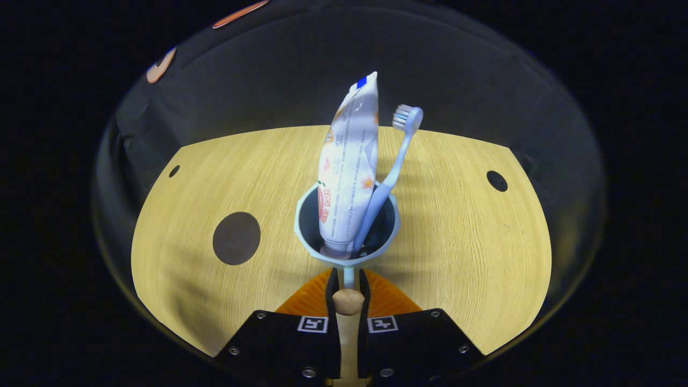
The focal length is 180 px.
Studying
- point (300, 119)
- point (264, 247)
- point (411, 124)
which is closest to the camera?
point (411, 124)

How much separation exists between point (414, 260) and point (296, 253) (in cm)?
14.4

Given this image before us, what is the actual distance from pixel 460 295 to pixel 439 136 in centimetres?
32.4

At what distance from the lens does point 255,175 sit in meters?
0.27

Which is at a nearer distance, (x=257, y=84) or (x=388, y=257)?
(x=388, y=257)

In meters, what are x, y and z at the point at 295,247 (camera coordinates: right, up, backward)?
(-0.062, -0.070, -0.201)

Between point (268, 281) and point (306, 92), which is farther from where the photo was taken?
point (306, 92)

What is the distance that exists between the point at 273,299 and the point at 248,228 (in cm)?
11.7

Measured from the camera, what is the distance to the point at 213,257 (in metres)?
0.19

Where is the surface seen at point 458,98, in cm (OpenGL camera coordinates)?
(19.7, 19.8, -20.1)

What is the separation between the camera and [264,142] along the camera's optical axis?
32.3 cm

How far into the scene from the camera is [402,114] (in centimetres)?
9.1

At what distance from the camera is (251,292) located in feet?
0.55

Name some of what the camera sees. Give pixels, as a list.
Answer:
- toothpaste [348,166]
- toothbrush [392,178]

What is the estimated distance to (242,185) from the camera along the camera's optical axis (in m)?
0.26

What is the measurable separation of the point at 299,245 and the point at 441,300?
0.639 ft

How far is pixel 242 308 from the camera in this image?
150 mm

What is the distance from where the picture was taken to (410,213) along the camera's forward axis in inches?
8.51
